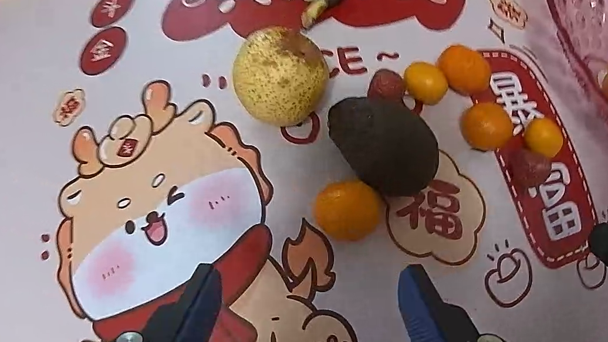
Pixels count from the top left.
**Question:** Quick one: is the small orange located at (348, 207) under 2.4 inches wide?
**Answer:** Yes

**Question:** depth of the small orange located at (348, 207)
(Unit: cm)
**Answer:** Approx. 21.0 centimetres

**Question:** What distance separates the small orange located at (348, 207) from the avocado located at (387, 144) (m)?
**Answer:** Approx. 0.044 metres

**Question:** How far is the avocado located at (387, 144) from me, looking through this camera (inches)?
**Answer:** Approx. 8.2 inches

